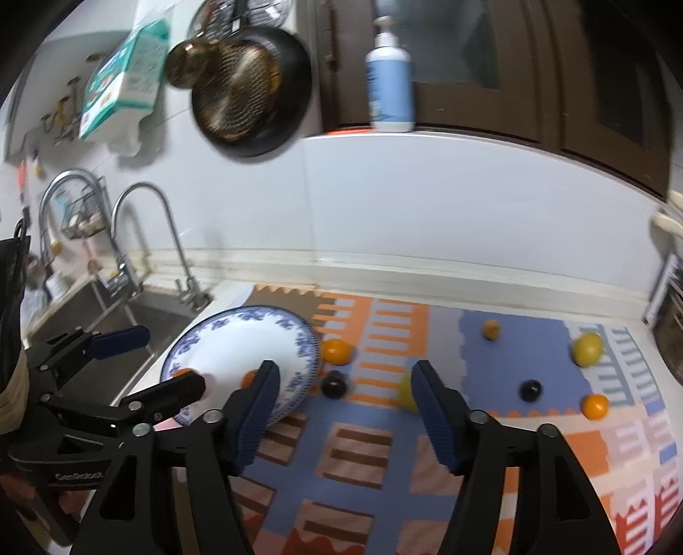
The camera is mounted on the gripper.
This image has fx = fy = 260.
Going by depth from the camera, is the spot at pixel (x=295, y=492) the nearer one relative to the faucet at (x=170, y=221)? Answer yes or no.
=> Yes
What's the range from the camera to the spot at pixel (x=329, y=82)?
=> 0.323 metres
